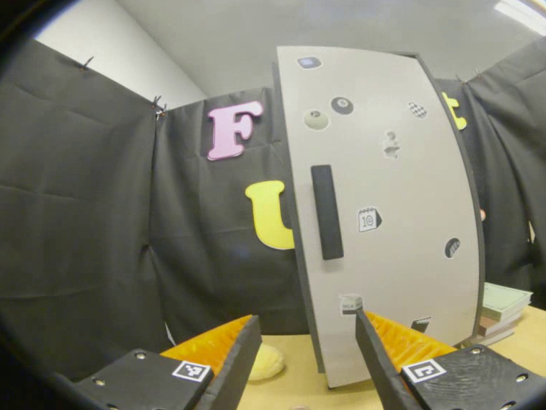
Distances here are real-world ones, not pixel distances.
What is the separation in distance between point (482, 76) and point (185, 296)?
2.33m

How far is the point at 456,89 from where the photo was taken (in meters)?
0.98

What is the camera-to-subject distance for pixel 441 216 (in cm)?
37.5

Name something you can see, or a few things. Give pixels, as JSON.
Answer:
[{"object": "tabletop", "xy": [540, 342]}, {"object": "cabinet", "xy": [381, 212]}]

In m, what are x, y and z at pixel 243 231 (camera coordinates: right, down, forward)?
(-0.127, 0.126, 0.968)

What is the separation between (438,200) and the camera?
380 mm

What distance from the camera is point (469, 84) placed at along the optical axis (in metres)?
0.92

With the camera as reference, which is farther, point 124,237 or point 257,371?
point 124,237

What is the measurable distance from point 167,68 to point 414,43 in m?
2.53

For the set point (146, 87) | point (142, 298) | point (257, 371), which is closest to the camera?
point (257, 371)

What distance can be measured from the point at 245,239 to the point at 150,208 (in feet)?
1.72

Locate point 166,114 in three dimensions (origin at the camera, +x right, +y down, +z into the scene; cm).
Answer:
(-67.3, -61.0, 120.4)

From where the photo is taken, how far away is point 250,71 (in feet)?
7.38

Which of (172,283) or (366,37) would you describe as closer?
(172,283)

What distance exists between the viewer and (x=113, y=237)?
0.81 meters

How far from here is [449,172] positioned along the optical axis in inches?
15.07

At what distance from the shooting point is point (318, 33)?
161.0cm

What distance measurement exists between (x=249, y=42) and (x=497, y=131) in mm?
2309
